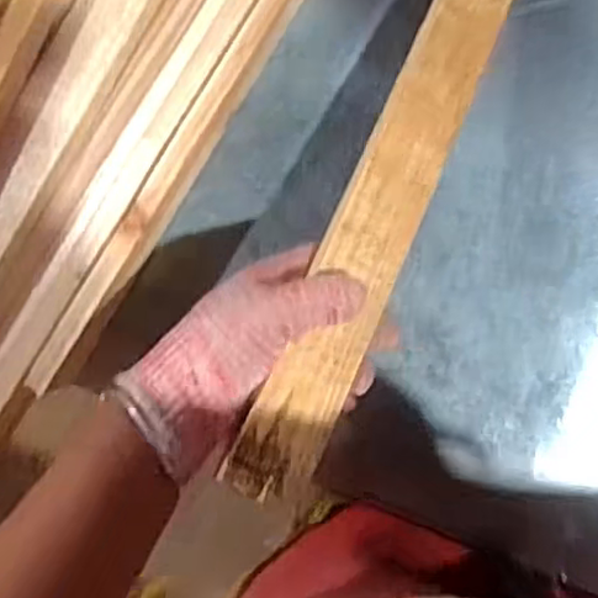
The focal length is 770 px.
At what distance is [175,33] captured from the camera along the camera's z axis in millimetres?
529

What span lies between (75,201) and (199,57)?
0.128m

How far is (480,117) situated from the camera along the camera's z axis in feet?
1.848

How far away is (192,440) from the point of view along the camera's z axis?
428mm

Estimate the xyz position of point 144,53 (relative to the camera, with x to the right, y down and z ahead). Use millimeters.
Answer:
(-104, -169, 525)

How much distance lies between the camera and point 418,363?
0.560m

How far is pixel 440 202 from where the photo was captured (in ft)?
1.853

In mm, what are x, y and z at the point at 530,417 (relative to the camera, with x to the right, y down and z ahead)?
(168, 84, 558)

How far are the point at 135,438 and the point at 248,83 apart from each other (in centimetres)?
27.7

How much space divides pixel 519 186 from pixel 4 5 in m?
0.378

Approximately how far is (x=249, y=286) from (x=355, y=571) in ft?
0.822

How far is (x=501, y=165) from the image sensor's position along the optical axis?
561mm

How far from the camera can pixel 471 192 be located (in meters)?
0.563

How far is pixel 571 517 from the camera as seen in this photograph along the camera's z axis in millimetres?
559

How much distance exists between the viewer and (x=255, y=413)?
1.432 ft

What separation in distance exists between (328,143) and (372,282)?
0.160 m

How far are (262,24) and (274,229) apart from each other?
0.150m

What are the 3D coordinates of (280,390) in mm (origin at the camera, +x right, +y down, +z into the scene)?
(-8, 48, 441)
